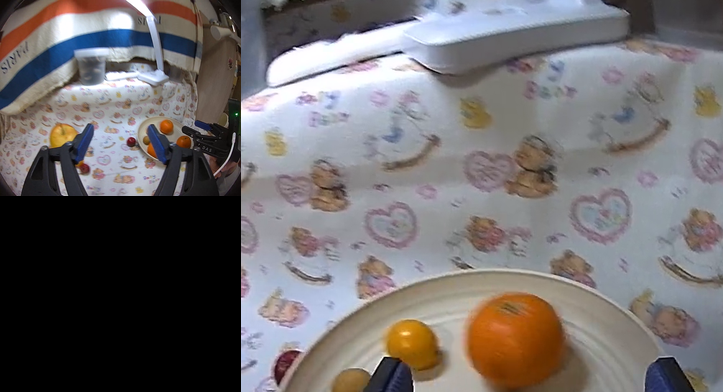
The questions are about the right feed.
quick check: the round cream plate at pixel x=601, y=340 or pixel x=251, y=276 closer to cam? the round cream plate at pixel x=601, y=340
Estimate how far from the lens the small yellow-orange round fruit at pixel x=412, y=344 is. 22.1 centimeters
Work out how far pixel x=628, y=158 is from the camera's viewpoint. 24.5 centimeters
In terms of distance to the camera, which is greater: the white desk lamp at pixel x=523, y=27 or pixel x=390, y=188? pixel x=390, y=188
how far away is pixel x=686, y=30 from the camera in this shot 23.8 centimeters
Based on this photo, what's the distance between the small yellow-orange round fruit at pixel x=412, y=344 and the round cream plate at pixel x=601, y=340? 10.1 centimeters
